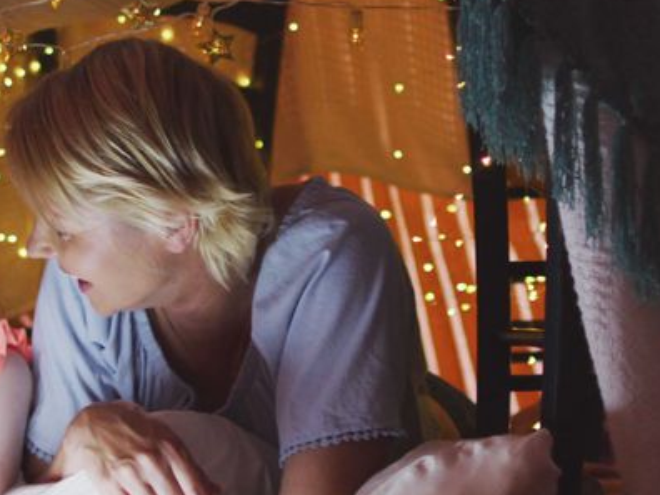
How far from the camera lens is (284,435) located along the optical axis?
47.4 inches

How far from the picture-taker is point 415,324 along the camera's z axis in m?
1.36

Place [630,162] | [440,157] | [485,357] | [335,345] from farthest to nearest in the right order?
1. [440,157]
2. [485,357]
3. [335,345]
4. [630,162]

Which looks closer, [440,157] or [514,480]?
[514,480]

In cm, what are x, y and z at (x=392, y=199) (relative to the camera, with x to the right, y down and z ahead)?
(9, -7, 228)

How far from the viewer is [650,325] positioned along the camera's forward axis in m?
1.07

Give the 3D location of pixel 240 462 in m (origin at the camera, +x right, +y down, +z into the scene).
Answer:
(-0.08, 0.18, 1.29)

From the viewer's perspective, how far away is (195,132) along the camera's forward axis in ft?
4.16

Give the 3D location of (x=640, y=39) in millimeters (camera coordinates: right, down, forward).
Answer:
(213, -143, 1027)

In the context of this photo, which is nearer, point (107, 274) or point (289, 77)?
point (107, 274)

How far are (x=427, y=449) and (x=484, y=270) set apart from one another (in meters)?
0.45

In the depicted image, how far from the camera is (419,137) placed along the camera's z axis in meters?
2.01

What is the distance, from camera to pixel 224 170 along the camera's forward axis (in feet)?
4.19

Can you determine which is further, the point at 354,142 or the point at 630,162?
the point at 354,142

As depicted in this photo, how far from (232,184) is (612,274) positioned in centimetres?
36

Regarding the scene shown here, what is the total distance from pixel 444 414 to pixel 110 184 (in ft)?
1.90

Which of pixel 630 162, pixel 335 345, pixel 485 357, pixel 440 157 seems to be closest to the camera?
pixel 630 162

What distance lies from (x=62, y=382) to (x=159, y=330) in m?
0.10

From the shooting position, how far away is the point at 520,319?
212 cm

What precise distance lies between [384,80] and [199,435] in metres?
0.85

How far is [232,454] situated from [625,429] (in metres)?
0.36

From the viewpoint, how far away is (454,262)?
7.35 ft

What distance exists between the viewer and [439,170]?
2035mm
